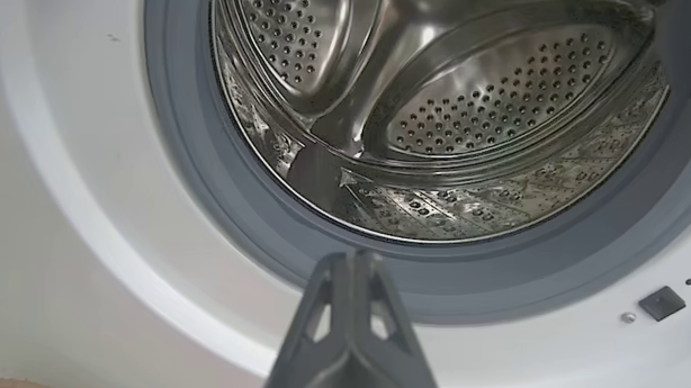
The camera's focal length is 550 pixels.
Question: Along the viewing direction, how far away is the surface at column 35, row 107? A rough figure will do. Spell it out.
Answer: thirty-five centimetres

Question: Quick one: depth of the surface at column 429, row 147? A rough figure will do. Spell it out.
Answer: seventy-seven centimetres

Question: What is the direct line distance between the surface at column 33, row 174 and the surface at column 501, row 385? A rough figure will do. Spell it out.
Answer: thirty-seven centimetres

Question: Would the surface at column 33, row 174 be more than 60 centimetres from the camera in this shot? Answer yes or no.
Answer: no

